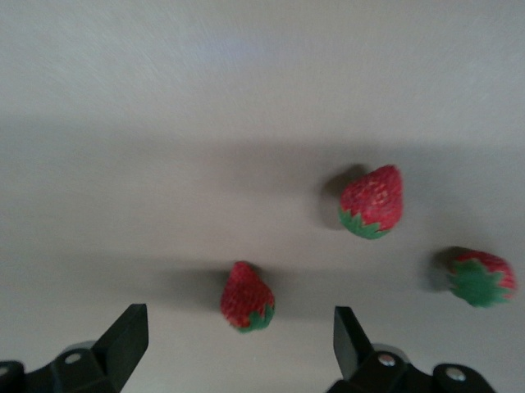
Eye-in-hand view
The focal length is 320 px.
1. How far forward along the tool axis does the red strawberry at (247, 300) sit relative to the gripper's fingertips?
0.015 meters
